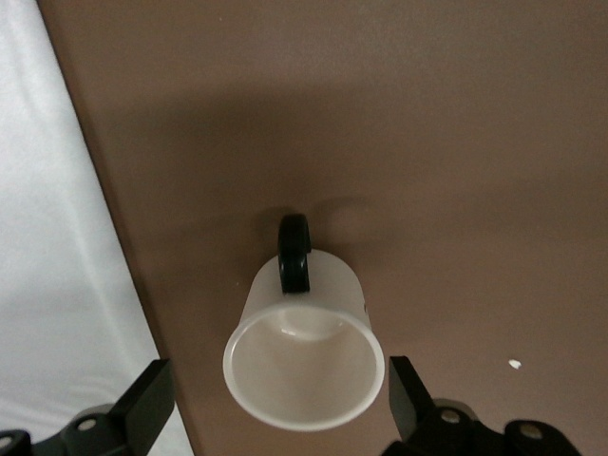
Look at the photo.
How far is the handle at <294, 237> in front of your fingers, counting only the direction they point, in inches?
about 2.0 inches
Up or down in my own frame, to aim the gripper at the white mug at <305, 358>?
down
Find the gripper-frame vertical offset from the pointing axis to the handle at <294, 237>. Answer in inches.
up by 2.0 inches
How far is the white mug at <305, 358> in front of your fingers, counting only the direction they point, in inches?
about 4.6 inches
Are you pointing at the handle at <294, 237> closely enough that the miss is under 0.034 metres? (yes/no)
no
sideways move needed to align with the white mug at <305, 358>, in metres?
right by 0.011 metres
